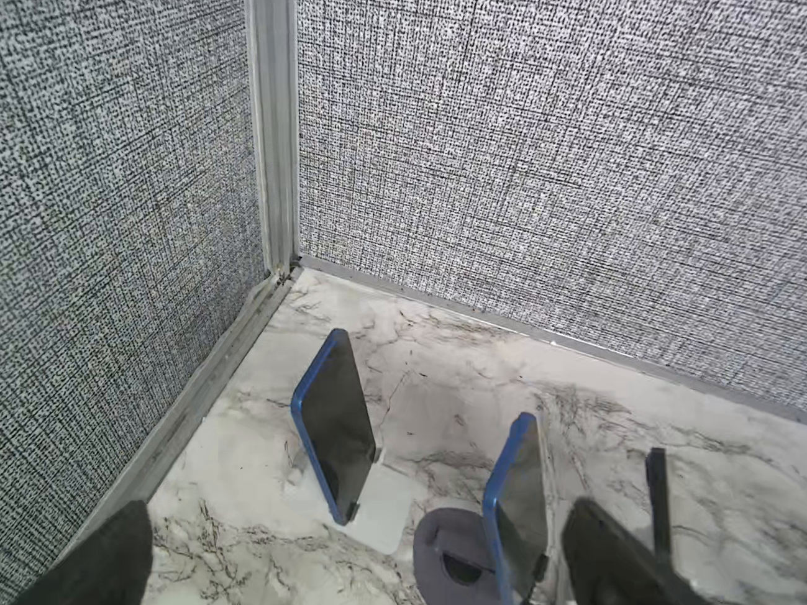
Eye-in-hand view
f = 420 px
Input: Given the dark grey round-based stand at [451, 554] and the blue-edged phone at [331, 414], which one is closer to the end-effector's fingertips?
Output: blue-edged phone
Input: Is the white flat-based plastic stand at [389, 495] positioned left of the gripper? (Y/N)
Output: N
